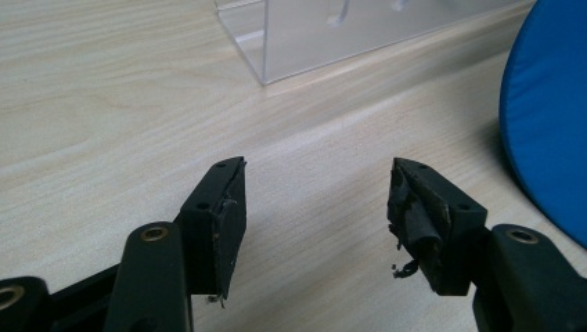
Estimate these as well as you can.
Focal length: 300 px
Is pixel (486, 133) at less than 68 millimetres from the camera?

no

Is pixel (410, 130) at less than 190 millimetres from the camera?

yes

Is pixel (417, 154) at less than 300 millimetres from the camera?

yes

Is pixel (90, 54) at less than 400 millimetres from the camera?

yes

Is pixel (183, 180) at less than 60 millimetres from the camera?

no

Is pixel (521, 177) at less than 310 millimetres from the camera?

yes

